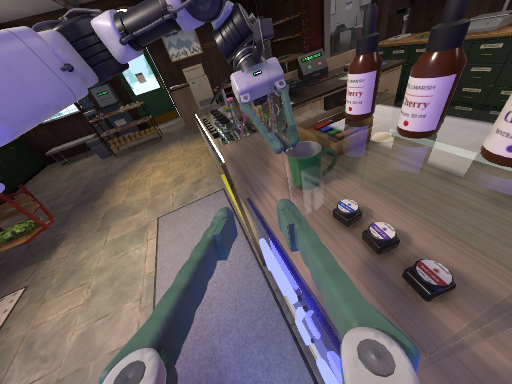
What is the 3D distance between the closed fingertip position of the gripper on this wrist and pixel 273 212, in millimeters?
261

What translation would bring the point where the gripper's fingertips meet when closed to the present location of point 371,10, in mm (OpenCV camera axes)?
(109, -198, 1)

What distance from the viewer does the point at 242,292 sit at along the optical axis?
135.4 centimetres

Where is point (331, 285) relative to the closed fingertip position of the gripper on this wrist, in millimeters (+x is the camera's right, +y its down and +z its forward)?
(33, 16, -92)

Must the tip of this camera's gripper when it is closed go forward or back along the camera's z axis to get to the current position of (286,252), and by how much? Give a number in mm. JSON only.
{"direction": "forward", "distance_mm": 175}

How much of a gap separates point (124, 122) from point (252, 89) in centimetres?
642.0

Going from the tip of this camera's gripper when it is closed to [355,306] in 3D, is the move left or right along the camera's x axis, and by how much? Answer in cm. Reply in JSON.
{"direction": "right", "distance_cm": 3.8}

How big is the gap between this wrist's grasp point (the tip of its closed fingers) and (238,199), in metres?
0.849

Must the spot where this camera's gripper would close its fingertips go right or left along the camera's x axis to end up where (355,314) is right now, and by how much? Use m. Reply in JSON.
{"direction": "right", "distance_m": 0.036}

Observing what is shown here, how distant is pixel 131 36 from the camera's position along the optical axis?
35.4 cm

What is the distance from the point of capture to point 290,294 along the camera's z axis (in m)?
0.330

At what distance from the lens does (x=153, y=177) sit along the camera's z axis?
10.441 ft

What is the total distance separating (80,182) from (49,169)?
8.313ft

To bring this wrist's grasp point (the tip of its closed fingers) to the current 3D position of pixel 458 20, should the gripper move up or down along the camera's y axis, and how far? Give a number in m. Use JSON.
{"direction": "up", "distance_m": 0.145}

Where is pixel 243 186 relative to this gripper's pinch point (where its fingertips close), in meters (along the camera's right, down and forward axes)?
(-0.038, -0.042, 0.379)

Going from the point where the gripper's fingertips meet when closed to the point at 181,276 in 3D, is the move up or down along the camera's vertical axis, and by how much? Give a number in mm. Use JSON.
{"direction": "down", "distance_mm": 21}

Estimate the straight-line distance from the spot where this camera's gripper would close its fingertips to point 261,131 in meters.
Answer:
0.237

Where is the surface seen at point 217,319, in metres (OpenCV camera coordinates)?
(-0.262, 0.867, 1.257)

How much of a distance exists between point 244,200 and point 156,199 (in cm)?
232.7

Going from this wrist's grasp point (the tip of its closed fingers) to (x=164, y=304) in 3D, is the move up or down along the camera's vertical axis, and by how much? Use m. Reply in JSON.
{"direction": "down", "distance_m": 0.027}
